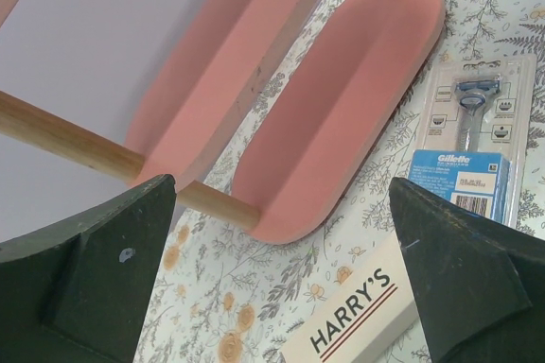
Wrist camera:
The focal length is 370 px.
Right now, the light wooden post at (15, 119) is 9.0 inches from the gripper tips.
